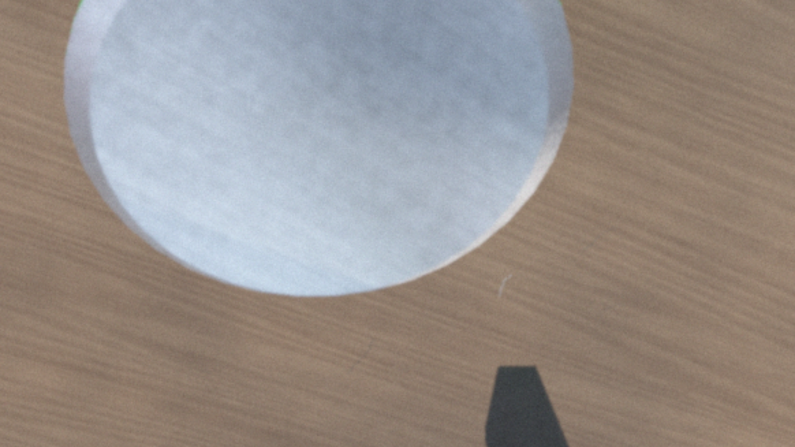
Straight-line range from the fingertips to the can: 6 cm.
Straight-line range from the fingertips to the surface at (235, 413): 20 cm.
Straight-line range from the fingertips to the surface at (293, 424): 21 cm.
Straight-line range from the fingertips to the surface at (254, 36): 6 cm.
